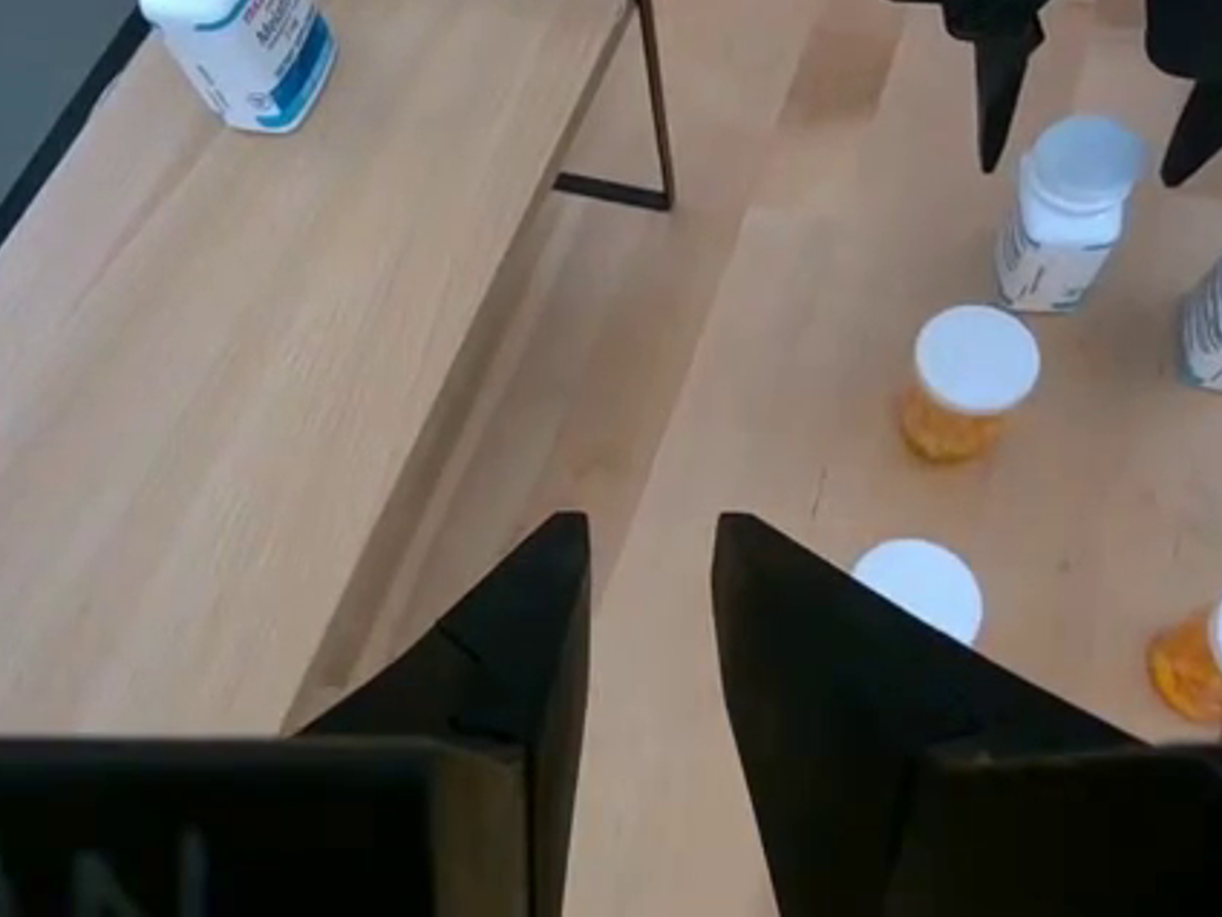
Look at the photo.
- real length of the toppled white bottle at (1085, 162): 8.9 cm
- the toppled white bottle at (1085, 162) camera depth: 36.7 cm
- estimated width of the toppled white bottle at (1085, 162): 4.2 cm
